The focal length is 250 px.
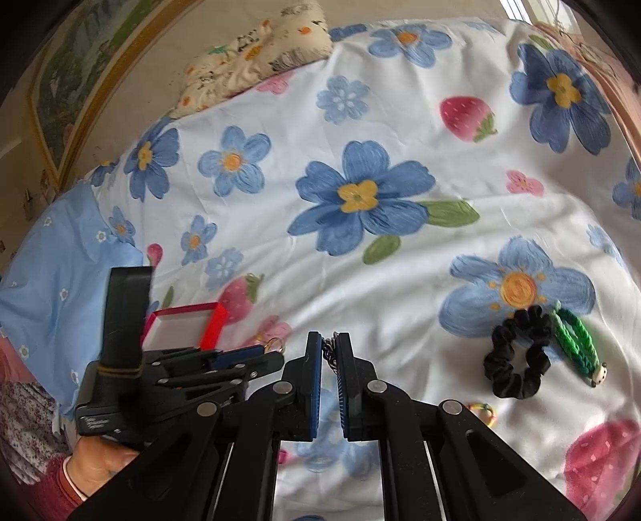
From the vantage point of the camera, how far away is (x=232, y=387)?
145 mm

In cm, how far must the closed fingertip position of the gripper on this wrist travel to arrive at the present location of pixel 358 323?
13.8

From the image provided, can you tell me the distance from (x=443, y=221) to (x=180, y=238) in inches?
25.26

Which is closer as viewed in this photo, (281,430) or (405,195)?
(281,430)

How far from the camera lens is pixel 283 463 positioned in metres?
0.173

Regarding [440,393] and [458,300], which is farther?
[458,300]

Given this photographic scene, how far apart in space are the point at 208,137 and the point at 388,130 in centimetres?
39.7

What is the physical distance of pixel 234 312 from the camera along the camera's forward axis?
38.2cm

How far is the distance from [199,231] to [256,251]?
0.738 ft

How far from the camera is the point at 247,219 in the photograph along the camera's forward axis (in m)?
0.538

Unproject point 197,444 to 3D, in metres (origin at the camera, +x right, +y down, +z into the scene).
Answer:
(-0.034, 0.045, 0.047)

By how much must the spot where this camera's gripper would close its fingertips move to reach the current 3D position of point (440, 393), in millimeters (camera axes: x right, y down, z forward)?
(95, 62, 42)

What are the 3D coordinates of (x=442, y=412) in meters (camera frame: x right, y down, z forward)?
(0.036, 0.041, 0.060)

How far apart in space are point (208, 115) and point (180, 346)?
19.24 inches

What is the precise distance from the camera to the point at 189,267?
1.825ft

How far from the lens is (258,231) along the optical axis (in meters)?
0.515

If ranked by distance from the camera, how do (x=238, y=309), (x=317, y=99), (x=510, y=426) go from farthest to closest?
1. (x=317, y=99)
2. (x=238, y=309)
3. (x=510, y=426)

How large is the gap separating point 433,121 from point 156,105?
35.59 inches

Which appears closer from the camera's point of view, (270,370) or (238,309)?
(270,370)

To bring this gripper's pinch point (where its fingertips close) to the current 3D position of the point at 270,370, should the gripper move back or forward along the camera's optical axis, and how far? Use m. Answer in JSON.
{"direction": "forward", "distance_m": 0.070}

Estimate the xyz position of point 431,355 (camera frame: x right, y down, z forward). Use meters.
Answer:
(0.095, 0.072, 0.199)

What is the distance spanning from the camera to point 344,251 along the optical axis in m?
0.364

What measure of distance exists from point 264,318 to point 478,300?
0.274 metres

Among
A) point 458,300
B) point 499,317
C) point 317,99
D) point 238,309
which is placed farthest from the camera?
point 317,99

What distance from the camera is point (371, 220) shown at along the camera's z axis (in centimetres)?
39.1

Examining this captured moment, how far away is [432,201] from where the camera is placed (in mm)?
356

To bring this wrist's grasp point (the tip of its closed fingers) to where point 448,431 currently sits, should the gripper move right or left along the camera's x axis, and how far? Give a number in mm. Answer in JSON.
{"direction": "right", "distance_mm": 33}
